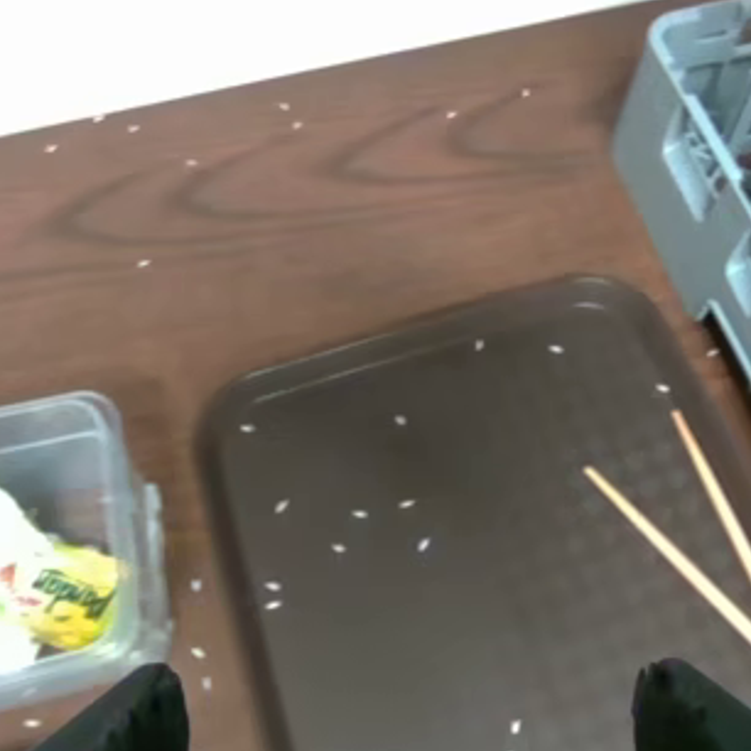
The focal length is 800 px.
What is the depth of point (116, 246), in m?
0.546
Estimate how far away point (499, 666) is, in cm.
42.1
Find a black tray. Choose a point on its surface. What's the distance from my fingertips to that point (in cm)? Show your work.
Where the fingertips would meet: pixel (406, 701), depth ~ 9.5 cm
Black tray: pixel (492, 629), depth ~ 42.9 cm
Ahead = object depth - fingertip depth = 42.9 - 9.5 = 33.4 cm
Right of the fingertips ~ 4.3 cm
Down from the fingertips ~ 7.9 cm
Straight-line distance = sqrt(ahead**2 + right**2 + down**2) = sqrt(33.4**2 + 4.3**2 + 7.9**2) = 34.6 cm
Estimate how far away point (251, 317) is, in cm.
52.0
